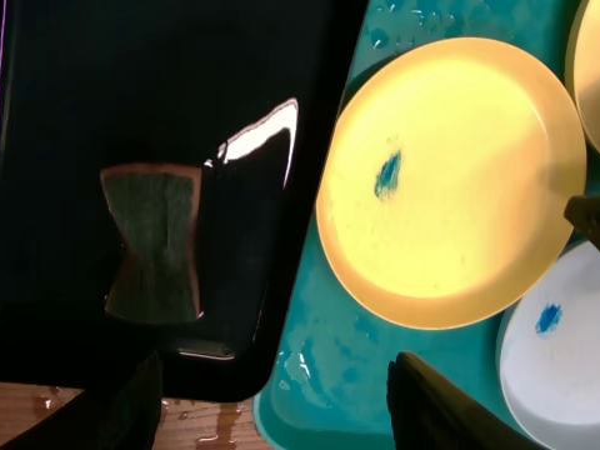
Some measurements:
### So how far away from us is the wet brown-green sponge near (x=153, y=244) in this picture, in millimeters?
About 224 mm.

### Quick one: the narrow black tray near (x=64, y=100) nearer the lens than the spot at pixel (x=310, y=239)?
Yes.

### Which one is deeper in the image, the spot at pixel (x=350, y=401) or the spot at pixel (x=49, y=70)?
The spot at pixel (x=350, y=401).

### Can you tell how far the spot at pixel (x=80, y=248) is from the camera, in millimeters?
About 239 mm.

